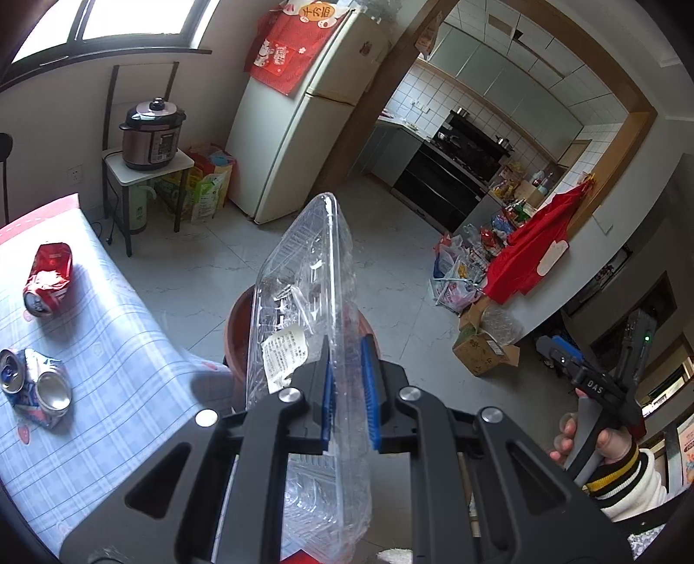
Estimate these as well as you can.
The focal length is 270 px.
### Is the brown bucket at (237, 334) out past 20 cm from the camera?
Yes.

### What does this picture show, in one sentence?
It shows a gripper holding a clear plastic container over a bin in a home, beside a table with crushed drink cans.

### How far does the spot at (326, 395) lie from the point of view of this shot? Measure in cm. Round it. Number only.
8

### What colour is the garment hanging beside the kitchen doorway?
Bright red

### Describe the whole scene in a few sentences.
A gripper holds a clear plastic container above a reddish-brown bin, next to a table with crushed cans on a checked tablecloth. Behind it are a refrigerator, a small table with an electric cooker on it, and a doorway into a kitchen. At the right, a person's hand holds another black gripper device.

